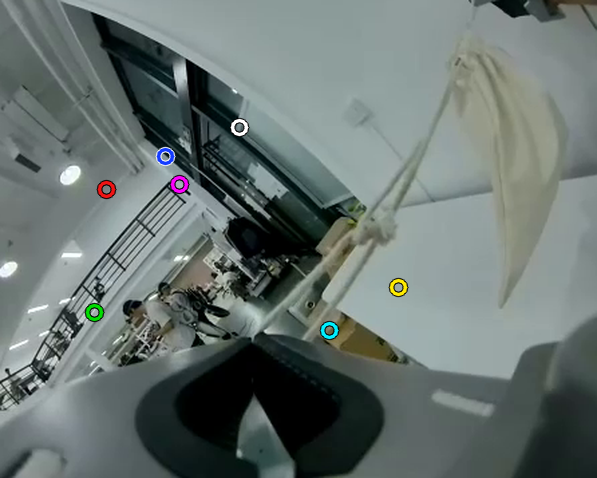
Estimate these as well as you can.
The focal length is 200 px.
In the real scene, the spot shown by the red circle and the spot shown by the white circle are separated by 6.0 m, point to point.
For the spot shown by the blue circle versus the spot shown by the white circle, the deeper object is the spot shown by the blue circle.
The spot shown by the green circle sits 3.8 m from the camera.
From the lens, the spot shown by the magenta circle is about 4.4 m away.
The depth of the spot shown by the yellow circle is 0.7 m.
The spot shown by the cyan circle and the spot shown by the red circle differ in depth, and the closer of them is the spot shown by the cyan circle.
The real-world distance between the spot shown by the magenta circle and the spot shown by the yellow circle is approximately 5.3 m.
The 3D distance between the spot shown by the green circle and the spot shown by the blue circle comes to 5.0 m.
